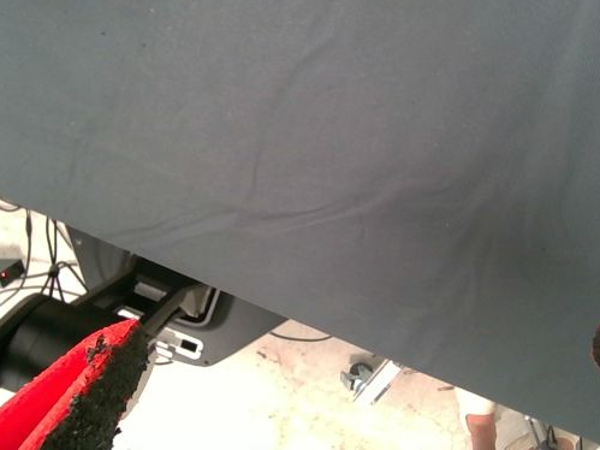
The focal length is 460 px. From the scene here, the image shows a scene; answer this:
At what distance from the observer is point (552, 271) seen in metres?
0.303

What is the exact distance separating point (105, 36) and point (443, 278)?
0.896 ft

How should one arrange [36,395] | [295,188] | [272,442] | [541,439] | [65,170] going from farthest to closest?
1. [272,442]
2. [541,439]
3. [65,170]
4. [295,188]
5. [36,395]

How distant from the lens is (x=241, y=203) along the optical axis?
323mm

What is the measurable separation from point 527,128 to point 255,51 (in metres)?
0.174

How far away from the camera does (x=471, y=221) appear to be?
30.0 centimetres

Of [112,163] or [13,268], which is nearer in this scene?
[112,163]

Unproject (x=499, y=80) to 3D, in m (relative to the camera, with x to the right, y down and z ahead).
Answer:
(0.119, -0.087, 0.265)

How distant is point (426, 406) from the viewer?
1.447 meters

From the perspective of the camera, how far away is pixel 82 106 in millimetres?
315

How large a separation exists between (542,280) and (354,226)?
5.33 inches

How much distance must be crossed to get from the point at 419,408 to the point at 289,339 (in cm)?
47.2

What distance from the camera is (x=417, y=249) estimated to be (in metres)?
0.314

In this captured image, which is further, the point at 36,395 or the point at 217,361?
the point at 217,361

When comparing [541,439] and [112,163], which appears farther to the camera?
[541,439]

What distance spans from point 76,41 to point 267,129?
0.133 meters

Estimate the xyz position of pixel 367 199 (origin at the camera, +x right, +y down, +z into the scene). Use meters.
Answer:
(0.045, -0.017, 0.307)

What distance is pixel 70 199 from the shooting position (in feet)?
1.126

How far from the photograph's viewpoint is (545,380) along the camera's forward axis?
33.4 cm

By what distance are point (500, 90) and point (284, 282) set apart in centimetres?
19.4

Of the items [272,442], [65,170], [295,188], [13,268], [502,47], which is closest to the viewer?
[502,47]

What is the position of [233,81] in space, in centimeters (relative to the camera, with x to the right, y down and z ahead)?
(-4.1, -9.1, 29.2)

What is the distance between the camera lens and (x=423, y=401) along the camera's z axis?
56.82 inches
